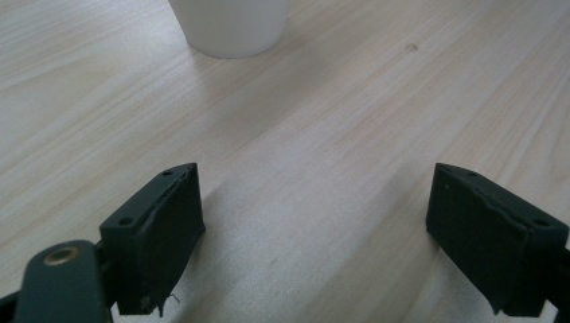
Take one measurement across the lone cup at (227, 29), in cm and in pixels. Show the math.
True span ≈ 4.9 cm
Opposite edges: (182, 29), (282, 29)
Apparent span = 282 − 182 = 100 px
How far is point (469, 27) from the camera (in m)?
0.16
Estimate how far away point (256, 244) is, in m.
0.10
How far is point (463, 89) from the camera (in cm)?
13.6
